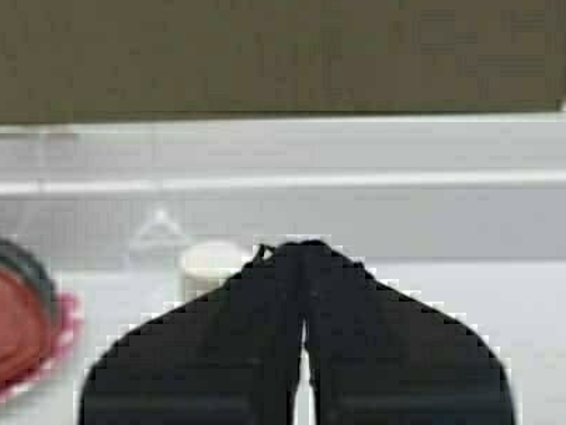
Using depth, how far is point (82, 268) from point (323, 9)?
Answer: about 0.503m
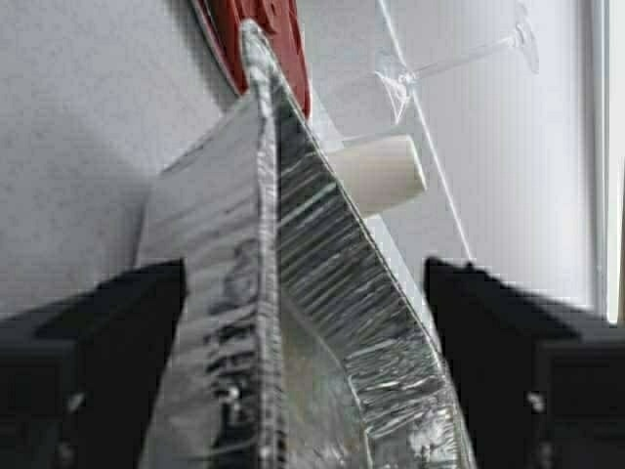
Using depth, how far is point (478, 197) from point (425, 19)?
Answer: about 0.272m
